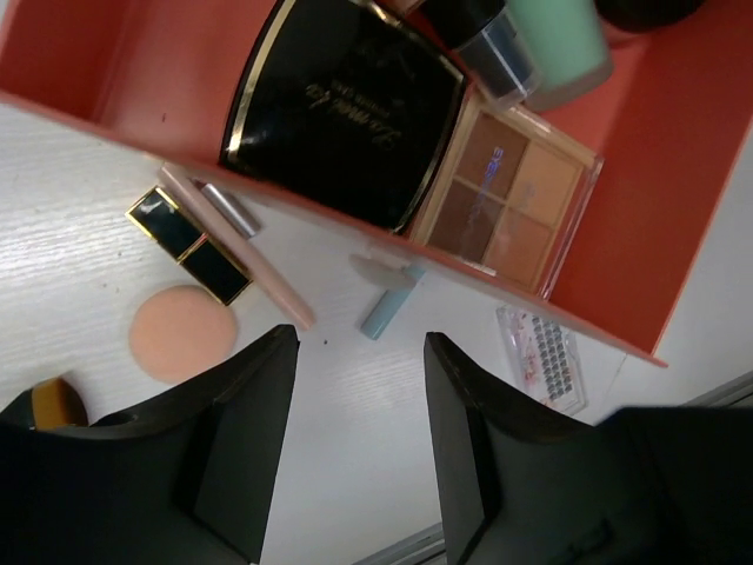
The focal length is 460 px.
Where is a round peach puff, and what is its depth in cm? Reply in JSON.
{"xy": [180, 336], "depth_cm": 27.1}
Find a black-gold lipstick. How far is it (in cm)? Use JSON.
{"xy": [187, 244], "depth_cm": 26.0}
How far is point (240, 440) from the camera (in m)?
0.09
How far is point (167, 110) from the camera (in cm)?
14.4
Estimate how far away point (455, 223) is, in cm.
17.3
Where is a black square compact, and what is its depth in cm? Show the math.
Position in the image: (342, 105)
Opposite edges: (246, 65), (447, 143)
Span in pixels = √((447 − 246)² + (143 − 65)²) = 216 px
Real span ≈ 6.6 cm
Distance from the camera = focal length × real span ÷ span in pixels = 460 × 6.6 ÷ 216 = 14.1 cm
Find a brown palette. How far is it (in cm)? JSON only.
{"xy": [512, 194], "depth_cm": 18.2}
